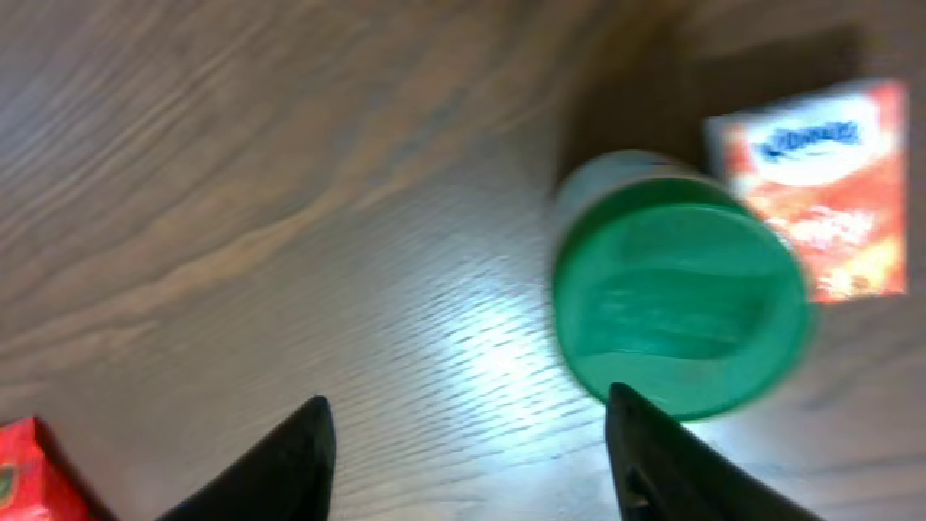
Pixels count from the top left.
If the gripper's lateral error is its position minus the crinkled red packet at (808,152)'s, with leftward positive in the camera view, is that error negative or positive? positive
Scanning the gripper right-to-left across the camera view, does it line up with the green-lidded jar before or after crossing where it is now? before
In a NumPy image array indexed as img[row, col] with row 0 at the top, is the row index of the crinkled red packet at (808,152) larger than that of the green-lidded jar? no
Is there more horizontal room between the green-lidded jar and the left edge of the photo than between it and the right edge? yes
If the gripper shifted slightly left, as seen from its camera, would its distance to the crinkled red packet at (808,152) become larger or smaller? larger
